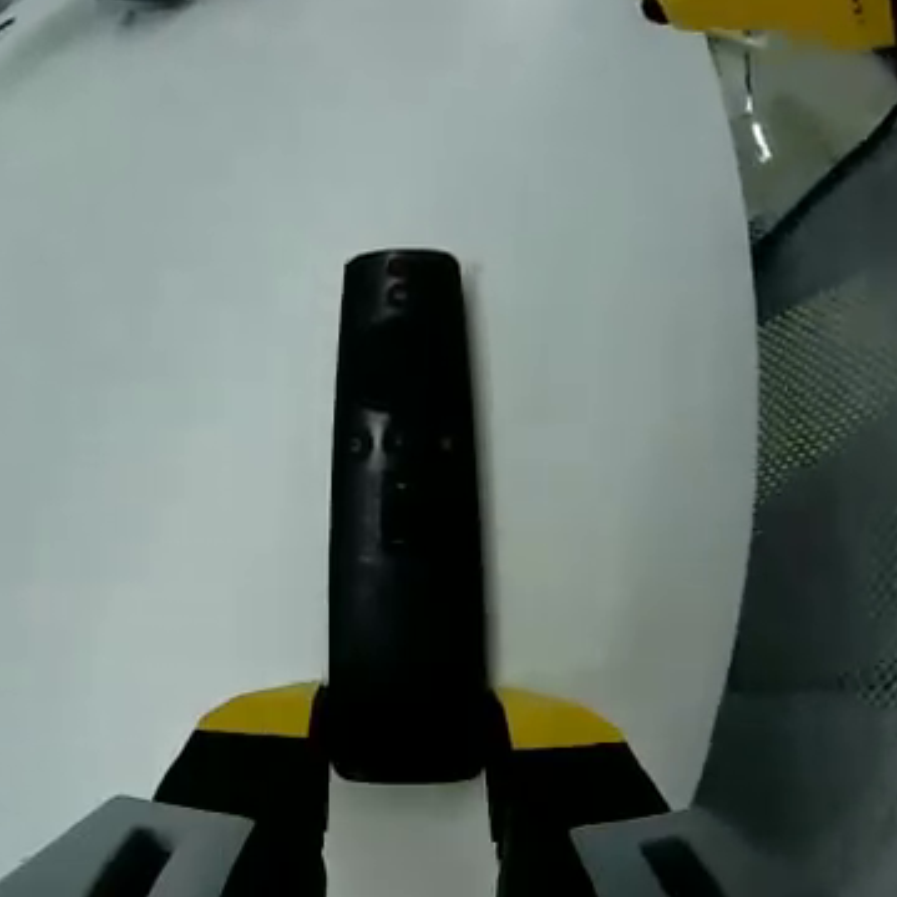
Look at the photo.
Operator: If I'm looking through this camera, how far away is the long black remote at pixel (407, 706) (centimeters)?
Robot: About 10.6 cm.
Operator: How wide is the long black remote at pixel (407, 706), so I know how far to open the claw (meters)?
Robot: Around 0.036 m across.
